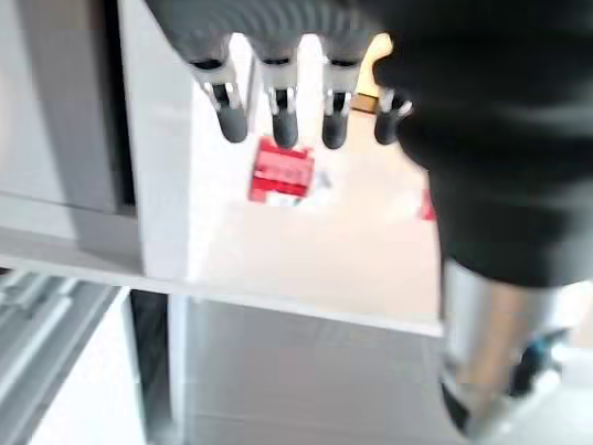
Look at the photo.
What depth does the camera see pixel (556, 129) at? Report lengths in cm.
4.8
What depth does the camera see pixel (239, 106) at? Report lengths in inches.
6.3
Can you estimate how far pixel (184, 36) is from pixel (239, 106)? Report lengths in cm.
6.8
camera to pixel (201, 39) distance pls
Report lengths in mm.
95
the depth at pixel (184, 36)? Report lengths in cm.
9.1
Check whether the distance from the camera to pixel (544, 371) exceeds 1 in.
Yes.
